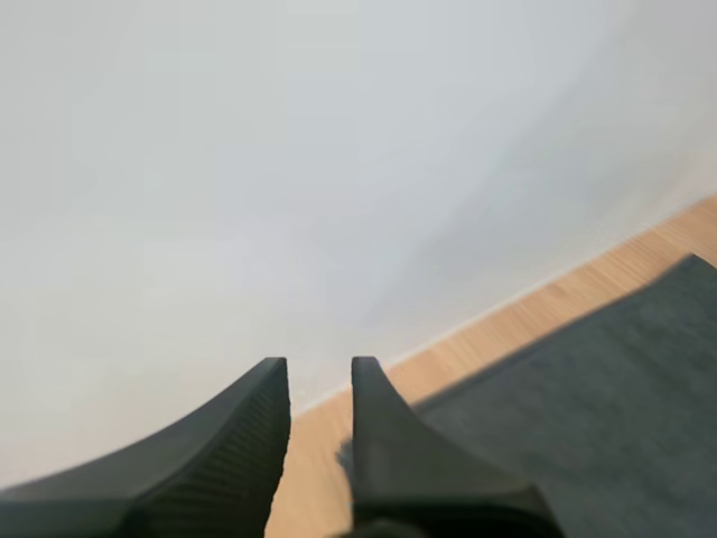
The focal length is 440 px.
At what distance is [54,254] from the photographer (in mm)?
184

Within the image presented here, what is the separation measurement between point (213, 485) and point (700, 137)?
47.9 cm

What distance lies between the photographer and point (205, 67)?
6.33 inches

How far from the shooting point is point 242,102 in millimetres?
177

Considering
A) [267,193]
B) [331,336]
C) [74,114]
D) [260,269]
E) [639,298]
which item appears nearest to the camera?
[74,114]

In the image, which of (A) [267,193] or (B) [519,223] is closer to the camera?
(A) [267,193]

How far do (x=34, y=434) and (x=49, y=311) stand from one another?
0.10 metres

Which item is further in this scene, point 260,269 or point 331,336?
point 331,336

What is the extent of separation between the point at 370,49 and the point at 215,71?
0.217 ft

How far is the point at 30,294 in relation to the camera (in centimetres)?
19.1

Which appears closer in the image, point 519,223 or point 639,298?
point 519,223

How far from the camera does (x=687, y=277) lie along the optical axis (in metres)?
0.39

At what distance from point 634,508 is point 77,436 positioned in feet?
1.21

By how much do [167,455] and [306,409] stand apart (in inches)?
12.41

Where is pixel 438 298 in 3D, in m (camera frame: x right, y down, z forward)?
(0.061, 0.027, 0.366)

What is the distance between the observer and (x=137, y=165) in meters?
0.17

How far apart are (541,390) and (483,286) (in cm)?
9.8

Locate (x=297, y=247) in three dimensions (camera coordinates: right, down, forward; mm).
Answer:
(-39, -11, 249)

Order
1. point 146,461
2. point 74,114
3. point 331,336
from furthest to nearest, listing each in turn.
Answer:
point 331,336
point 74,114
point 146,461

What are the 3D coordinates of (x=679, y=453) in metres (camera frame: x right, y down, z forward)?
(0.224, 0.134, 0.308)

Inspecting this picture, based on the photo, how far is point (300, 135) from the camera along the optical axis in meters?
0.20

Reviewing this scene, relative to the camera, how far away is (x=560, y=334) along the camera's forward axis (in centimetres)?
37.7

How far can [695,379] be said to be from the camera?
33.8cm
